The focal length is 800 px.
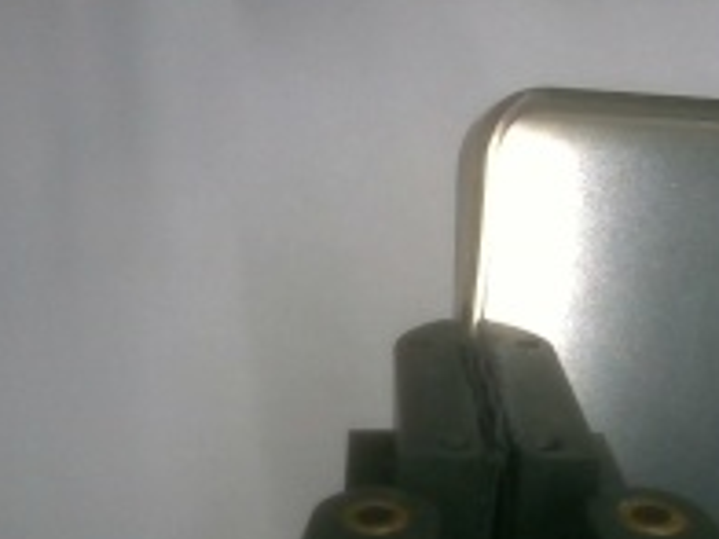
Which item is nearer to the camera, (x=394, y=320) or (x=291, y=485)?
(x=291, y=485)

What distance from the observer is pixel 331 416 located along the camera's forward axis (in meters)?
0.199

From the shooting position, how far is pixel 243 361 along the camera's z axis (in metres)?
0.206

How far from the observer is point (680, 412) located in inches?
3.79

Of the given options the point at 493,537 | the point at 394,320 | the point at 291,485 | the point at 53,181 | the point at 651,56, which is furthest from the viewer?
the point at 651,56

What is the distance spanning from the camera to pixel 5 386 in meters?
0.203

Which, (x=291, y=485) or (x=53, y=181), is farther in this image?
(x=53, y=181)

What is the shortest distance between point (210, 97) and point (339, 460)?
0.390ft

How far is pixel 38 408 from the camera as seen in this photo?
20.0cm

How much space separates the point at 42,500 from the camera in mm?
190

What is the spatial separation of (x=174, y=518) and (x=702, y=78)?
0.205m

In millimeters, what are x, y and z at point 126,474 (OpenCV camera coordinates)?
(-56, 50, 193)

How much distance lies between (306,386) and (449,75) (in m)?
0.111

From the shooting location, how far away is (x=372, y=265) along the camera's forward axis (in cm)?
22.0

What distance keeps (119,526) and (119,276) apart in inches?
2.63

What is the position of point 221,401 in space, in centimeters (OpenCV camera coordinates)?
(-3.4, 3.4, 20.1)

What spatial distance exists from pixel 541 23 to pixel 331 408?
0.481ft

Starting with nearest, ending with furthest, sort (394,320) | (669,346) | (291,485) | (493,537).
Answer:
1. (493,537)
2. (669,346)
3. (291,485)
4. (394,320)

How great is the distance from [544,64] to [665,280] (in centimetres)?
17.4

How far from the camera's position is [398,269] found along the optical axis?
21.9 cm

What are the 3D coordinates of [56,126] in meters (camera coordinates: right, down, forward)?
(-0.089, -0.042, 0.242)

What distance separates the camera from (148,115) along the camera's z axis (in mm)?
244

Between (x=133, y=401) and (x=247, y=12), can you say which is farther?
(x=247, y=12)
